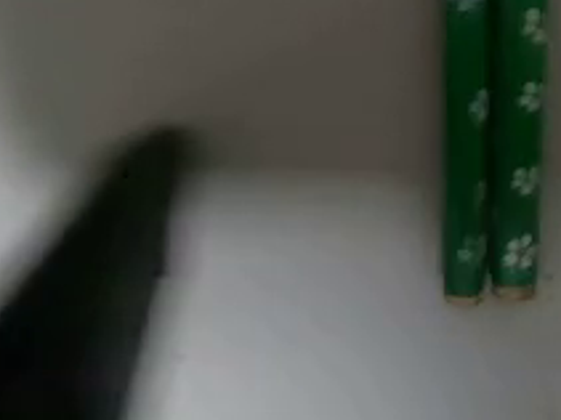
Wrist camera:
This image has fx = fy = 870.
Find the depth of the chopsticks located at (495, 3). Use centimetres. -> 11.8 cm
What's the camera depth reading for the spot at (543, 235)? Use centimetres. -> 13.3 cm
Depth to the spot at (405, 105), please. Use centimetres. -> 13.0 cm
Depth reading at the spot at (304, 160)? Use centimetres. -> 13.7 cm
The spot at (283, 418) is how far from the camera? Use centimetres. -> 15.8 cm
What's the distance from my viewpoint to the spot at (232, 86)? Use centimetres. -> 13.4 cm
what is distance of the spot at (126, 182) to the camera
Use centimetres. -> 11.6 cm
